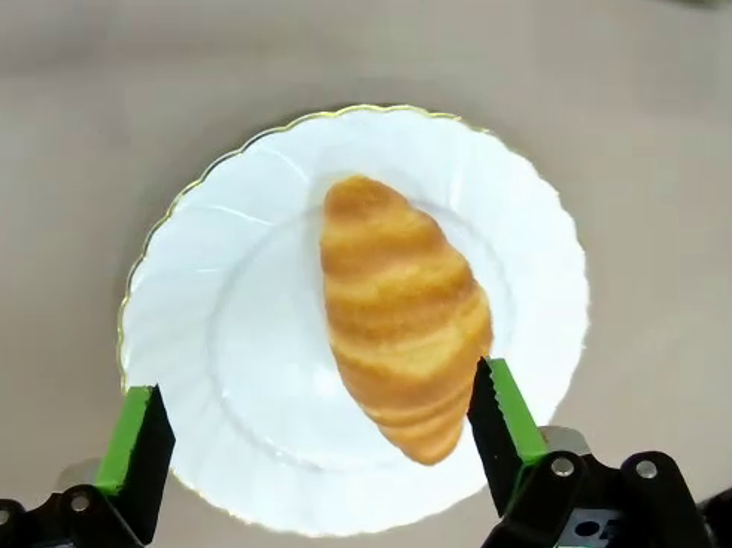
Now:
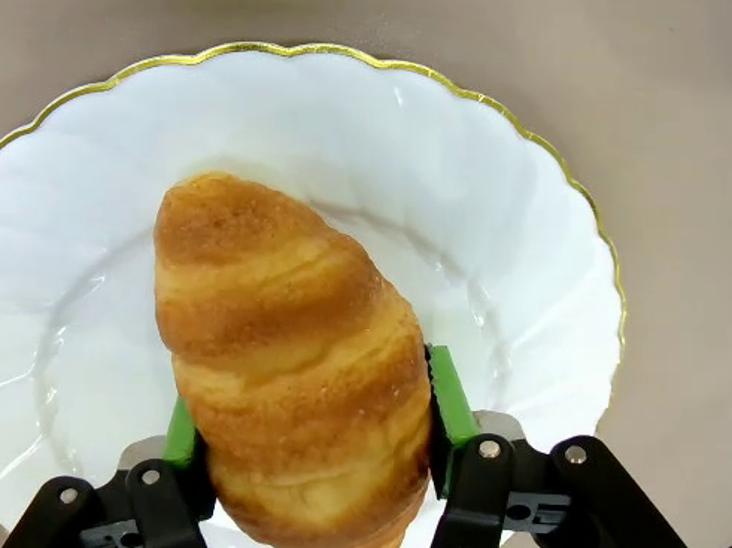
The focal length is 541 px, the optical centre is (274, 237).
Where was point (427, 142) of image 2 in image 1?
[457, 158]
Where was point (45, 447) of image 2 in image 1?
[208, 378]
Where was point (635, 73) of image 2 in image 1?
[579, 111]
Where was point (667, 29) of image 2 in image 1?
[599, 81]
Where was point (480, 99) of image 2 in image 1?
[486, 131]
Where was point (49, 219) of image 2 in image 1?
[241, 209]
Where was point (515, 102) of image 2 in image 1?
[505, 134]
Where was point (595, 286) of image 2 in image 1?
[564, 243]
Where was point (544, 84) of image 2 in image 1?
[522, 122]
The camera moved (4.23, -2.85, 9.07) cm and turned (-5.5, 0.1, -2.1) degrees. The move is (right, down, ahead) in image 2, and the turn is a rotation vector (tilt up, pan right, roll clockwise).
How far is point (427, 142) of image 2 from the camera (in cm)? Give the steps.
Match in image 1: (457, 158)
Lens distortion: too large to triangulate
Depth by eye ≈ 12.0 cm
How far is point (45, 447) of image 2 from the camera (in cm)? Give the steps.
Match in image 1: (208, 378)
Lens distortion: too large to triangulate
Depth by eye ≈ 15.8 cm
